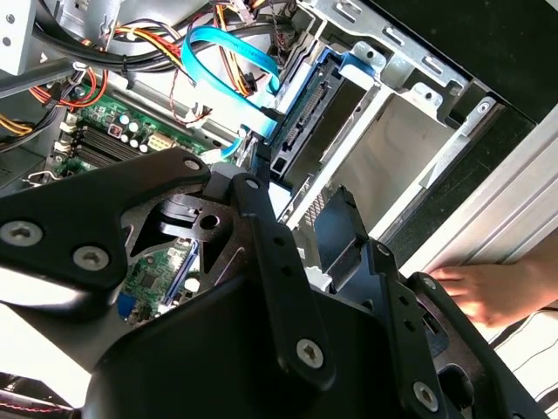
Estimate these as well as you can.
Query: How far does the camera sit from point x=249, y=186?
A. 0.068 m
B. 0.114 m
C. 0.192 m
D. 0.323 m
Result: B.
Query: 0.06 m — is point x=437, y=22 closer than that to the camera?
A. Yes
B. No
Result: B.
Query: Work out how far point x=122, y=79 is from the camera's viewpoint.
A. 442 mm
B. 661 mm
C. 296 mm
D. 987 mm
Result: C.
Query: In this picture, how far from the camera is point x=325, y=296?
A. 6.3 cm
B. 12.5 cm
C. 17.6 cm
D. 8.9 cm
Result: D.
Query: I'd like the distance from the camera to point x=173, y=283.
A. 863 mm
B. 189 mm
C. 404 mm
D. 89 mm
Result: C.
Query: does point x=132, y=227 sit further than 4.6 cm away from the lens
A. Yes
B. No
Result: A.
